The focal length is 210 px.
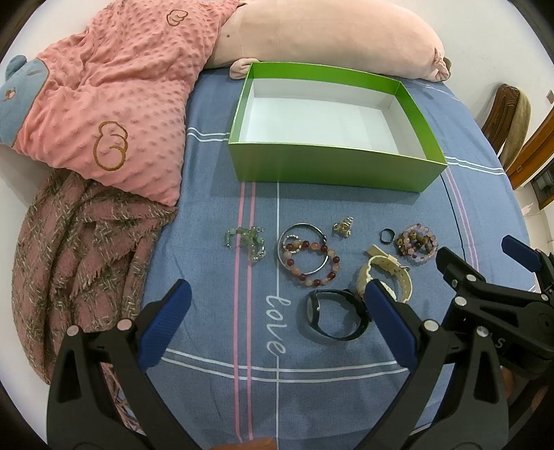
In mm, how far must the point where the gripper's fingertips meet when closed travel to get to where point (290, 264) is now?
88

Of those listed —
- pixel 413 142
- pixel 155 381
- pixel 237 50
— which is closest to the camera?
pixel 155 381

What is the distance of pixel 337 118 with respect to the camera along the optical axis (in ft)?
1.058

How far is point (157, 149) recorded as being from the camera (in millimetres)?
215

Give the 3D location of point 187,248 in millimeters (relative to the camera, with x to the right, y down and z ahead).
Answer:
(-105, 33, 236)

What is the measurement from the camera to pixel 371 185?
26.6 cm

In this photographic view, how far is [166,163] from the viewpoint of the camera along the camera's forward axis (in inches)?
8.95

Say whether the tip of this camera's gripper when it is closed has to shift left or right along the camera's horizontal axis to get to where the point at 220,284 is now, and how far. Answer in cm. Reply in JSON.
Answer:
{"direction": "left", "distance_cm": 6.1}

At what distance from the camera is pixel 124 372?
41mm

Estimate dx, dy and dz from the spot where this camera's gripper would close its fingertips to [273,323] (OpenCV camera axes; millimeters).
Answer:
(-4, 73, 75)

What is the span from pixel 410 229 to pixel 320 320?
0.158 meters

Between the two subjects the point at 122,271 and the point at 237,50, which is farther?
the point at 237,50

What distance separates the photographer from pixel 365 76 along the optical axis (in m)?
0.287

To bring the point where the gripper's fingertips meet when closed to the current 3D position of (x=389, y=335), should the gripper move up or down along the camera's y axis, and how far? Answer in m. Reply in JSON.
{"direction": "down", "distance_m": 0.017}

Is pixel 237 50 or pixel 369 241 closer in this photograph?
pixel 369 241

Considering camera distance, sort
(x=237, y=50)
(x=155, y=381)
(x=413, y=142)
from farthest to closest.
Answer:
(x=237, y=50)
(x=413, y=142)
(x=155, y=381)

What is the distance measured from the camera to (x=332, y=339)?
19.7cm

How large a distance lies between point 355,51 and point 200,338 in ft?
1.847

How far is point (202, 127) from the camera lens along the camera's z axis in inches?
12.37

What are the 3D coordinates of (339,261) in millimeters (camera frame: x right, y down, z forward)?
(72, 46, 233)

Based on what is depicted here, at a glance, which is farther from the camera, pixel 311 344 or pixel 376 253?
pixel 376 253

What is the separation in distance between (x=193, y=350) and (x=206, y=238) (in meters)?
0.134

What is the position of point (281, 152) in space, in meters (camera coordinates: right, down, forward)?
(0.005, -0.072, 0.216)

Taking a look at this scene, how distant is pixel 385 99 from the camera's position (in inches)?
12.72

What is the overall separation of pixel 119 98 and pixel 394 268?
0.402 metres

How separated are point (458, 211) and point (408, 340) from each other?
32.6 centimetres

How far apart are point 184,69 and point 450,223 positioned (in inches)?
20.56
